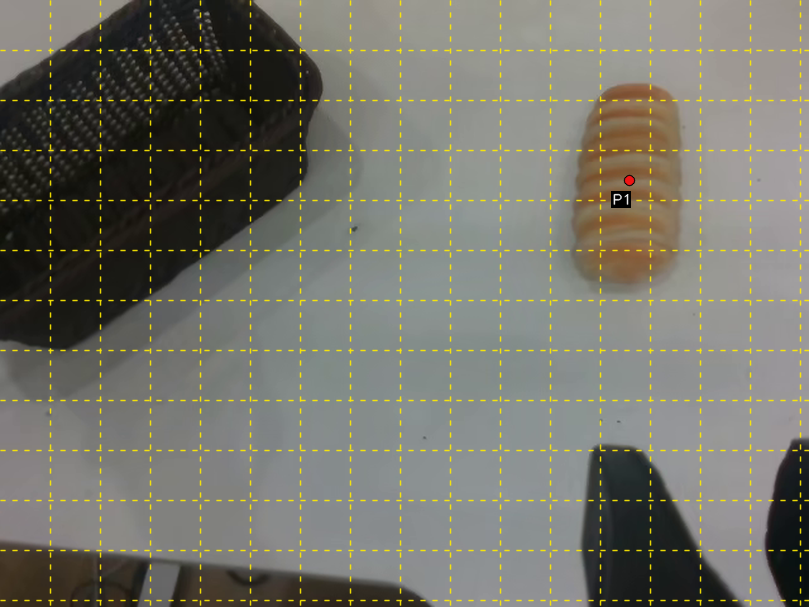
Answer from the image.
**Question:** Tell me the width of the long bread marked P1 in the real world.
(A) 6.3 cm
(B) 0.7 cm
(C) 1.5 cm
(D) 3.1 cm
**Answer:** (A) 6.3 cm

